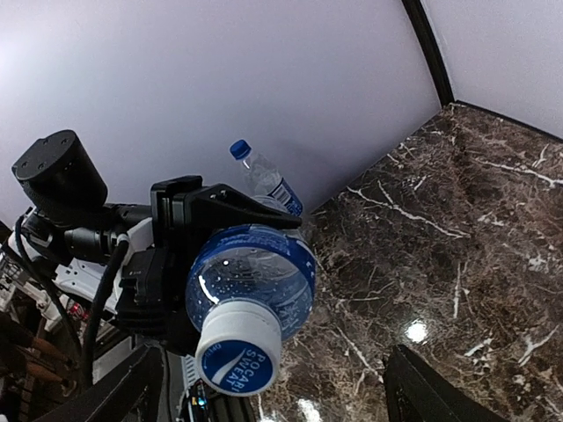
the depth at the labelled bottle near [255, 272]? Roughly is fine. 14 centimeters
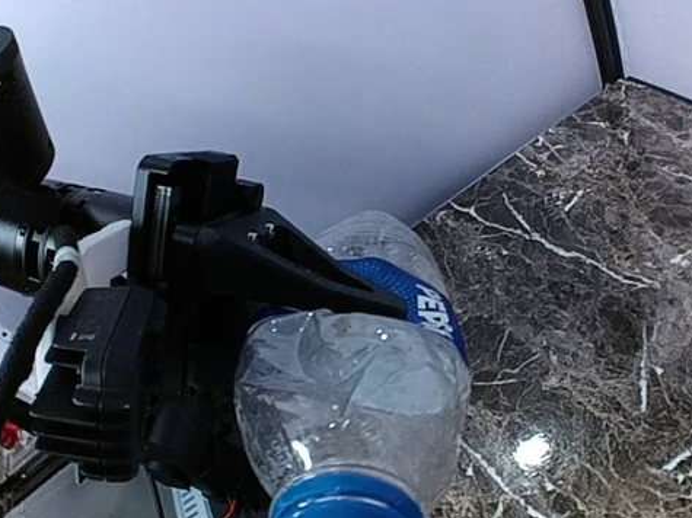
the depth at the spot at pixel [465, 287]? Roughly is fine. 53 centimeters
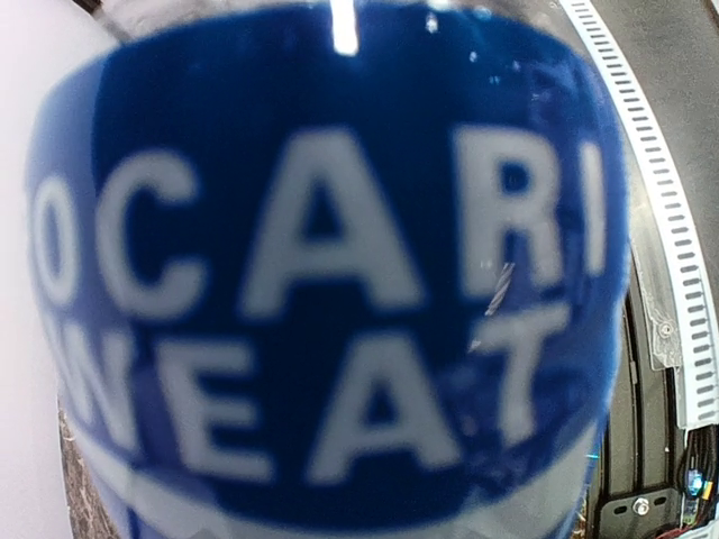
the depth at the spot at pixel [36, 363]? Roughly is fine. 47 centimeters
